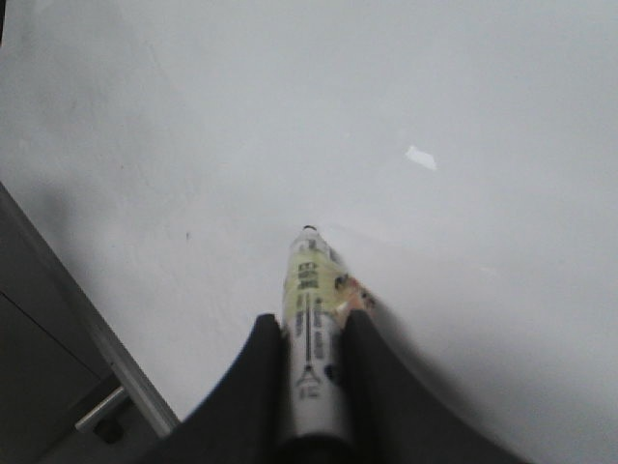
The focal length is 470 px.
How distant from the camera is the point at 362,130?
178 mm

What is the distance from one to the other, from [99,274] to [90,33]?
0.566 feet

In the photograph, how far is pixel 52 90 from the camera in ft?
1.29

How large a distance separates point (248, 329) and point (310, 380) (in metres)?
0.15

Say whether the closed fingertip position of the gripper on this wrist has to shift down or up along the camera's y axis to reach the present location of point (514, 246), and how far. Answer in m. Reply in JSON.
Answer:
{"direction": "up", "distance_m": 0.025}

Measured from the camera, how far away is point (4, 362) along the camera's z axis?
1.02m

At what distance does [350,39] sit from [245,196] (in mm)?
87

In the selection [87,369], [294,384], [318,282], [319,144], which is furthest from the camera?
[87,369]

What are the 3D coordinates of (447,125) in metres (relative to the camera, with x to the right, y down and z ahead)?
(0.044, -0.031, 0.154)

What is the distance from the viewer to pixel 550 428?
13.5 centimetres

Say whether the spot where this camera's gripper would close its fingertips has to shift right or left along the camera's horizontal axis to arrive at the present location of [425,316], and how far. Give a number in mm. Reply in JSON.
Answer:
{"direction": "right", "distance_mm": 38}

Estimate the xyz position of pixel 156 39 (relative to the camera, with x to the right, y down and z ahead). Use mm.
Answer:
(-91, -107, 278)

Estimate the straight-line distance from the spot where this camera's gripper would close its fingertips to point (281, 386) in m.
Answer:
0.03

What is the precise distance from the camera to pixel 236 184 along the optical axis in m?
0.23

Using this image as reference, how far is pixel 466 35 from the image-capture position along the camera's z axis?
14.9cm

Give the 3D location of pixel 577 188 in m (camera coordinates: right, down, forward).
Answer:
(0.071, -0.009, 0.128)

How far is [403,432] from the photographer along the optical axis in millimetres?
68

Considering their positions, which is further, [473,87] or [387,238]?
[387,238]

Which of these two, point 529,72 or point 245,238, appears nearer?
point 529,72

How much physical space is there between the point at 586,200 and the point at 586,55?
0.126ft

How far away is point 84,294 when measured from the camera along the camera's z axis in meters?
0.36

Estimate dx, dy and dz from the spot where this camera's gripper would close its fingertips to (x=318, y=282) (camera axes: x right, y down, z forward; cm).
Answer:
(0.1, -1.6, 0.9)

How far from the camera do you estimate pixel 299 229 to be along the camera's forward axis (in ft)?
0.67

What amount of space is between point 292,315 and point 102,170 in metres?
0.27

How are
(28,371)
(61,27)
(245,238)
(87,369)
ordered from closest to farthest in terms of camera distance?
(245,238), (61,27), (28,371), (87,369)

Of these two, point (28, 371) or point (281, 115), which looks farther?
point (28, 371)

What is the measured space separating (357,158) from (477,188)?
49 mm
